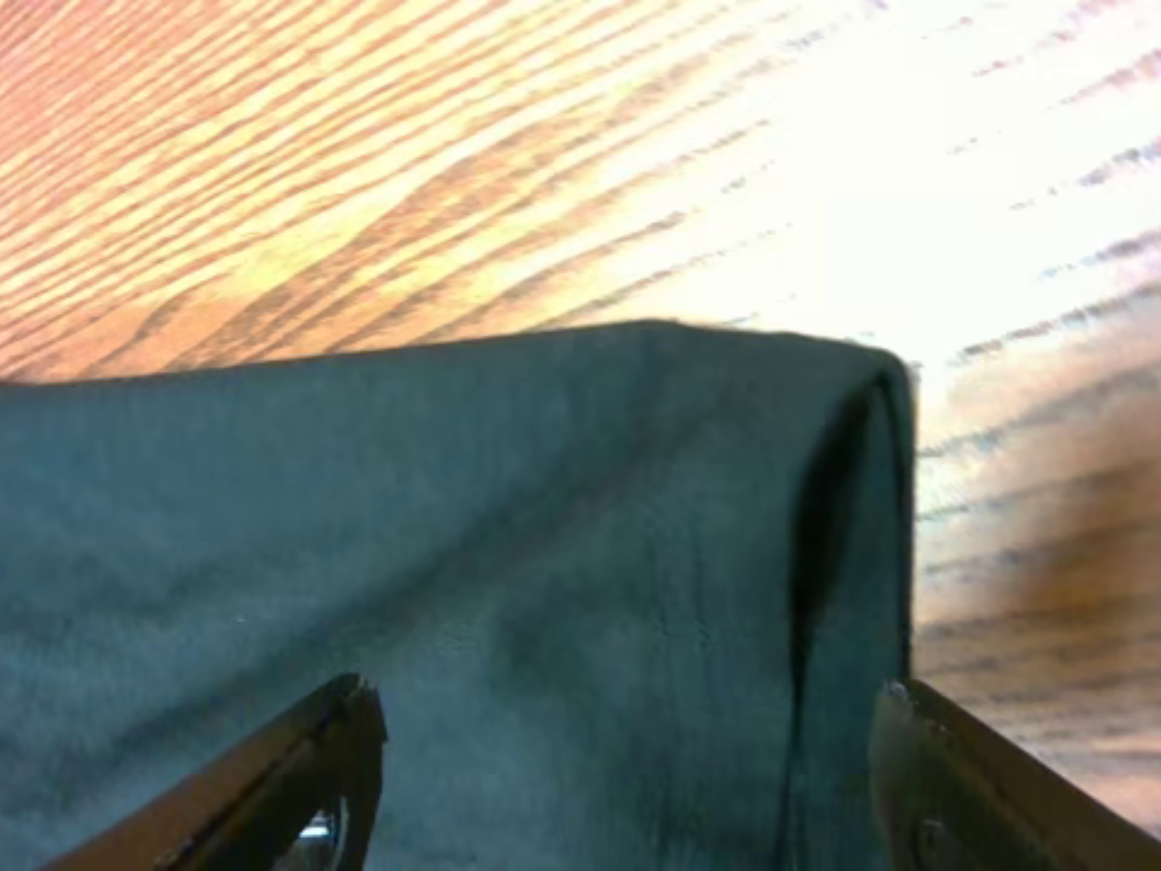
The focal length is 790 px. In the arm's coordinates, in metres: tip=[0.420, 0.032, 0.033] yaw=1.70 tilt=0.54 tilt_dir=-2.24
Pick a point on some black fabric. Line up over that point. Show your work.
Black fabric: at (559, 528)
Spot straight below the gripper: (719, 627)
Offset right in the picture ≈ -0.030 m
Offset up in the picture ≈ 0.015 m
Picture right, in the arm's axes = (cos(yaw), sin(yaw)) = (cos(1.70), sin(1.70)) = (-0.129, 0.992)
Picture up, in the arm's axes = (-sin(yaw), cos(yaw)) = (-0.992, -0.129)
Move = offset right · picture right + offset up · picture up = -0.030 · (-0.129, 0.992) + 0.015 · (-0.992, -0.129) = (-0.011, -0.032) m
New position = tip + move = (0.420, 0.032) + (-0.011, -0.032) = (0.409, 0.000) m
Length of the move = √((-0.011)² + (-0.032)²) = 0.034 m
Lined up to begin with (within 0.02 m)? 0.034 ≥ 0.02, so no
